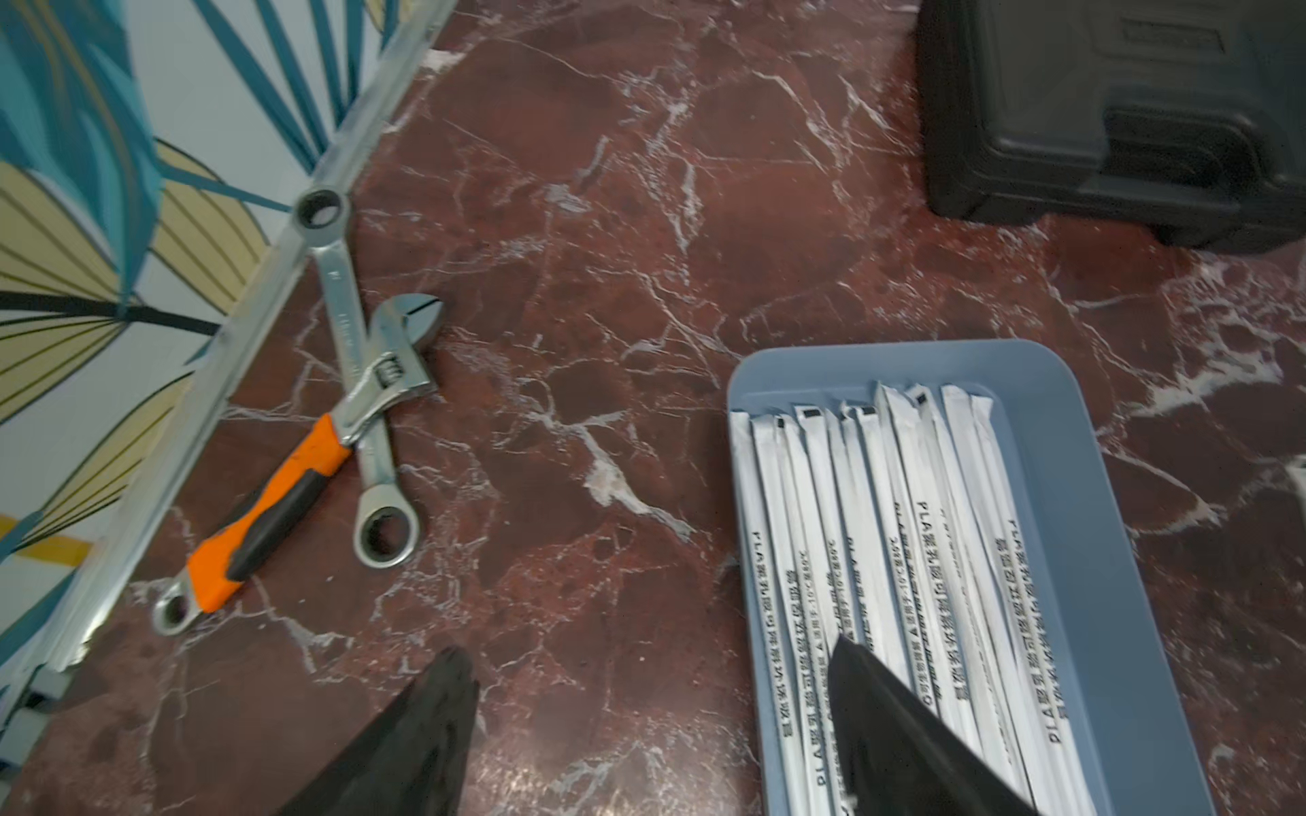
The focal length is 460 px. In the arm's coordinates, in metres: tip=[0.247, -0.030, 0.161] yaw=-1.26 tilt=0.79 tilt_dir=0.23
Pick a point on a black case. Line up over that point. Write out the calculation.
Black case: at (1126, 109)
Spot straight below the gripper: (628, 603)
Offset right in the picture ≈ 0.285 m
Offset up in the picture ≈ 0.254 m
Picture right, in the arm's axes = (cos(yaw), sin(yaw)) = (cos(-1.26), sin(-1.26)) = (0.306, -0.952)
Picture up, in the arm's axes = (-sin(yaw), cos(yaw)) = (0.952, 0.306)
Move = offset right × picture right + offset up × picture up = 0.285 × (0.306, -0.952) + 0.254 × (0.952, 0.306) = (0.329, -0.194) m
Target = tip + move = (0.247, -0.030) + (0.329, -0.194) = (0.576, -0.224) m
Distance to move = √(0.329² + (-0.194)²) = 0.382 m
Lined up before moving (within 0.02 m)? 0.382 ≥ 0.02, so no
